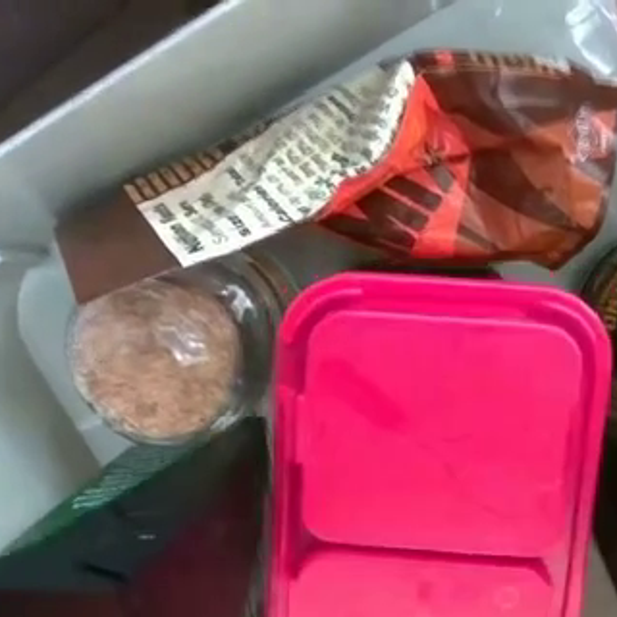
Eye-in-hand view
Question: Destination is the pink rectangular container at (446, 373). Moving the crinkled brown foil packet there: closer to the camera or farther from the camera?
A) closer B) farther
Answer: A) closer

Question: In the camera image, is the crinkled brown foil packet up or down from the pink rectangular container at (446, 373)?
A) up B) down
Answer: A) up

